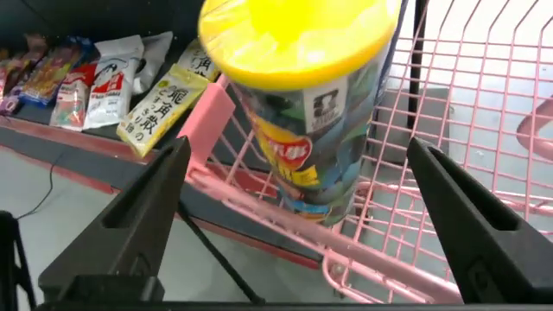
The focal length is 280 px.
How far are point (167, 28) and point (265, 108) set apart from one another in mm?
696

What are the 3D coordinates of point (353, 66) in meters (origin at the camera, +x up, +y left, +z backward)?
(0.027, -0.024, -0.085)

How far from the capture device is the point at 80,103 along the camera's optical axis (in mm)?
667

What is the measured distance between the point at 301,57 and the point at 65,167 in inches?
60.63

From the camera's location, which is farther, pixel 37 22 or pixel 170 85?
pixel 37 22

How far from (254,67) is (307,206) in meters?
0.123

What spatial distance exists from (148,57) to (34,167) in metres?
1.350

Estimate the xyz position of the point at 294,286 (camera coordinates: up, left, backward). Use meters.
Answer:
(-0.372, -0.059, -0.818)

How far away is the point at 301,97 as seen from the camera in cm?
9.1

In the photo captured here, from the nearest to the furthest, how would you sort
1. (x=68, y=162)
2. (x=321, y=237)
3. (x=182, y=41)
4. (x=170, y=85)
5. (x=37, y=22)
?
(x=321, y=237), (x=170, y=85), (x=182, y=41), (x=37, y=22), (x=68, y=162)

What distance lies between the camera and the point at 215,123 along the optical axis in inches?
8.80

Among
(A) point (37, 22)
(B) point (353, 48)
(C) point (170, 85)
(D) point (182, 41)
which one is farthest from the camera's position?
(A) point (37, 22)

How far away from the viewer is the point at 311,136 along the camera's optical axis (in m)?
0.114

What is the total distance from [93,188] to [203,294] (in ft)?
2.427

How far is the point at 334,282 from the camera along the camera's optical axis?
68.5 cm

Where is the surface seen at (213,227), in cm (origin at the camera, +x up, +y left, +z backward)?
(-22.5, 19.0, -90.7)

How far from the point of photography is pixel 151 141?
0.517m

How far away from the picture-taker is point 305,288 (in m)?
0.806

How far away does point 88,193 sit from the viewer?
4.176ft

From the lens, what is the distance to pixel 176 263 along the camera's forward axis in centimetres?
97.6

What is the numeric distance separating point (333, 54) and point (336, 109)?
0.081 feet

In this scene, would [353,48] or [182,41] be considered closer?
[353,48]
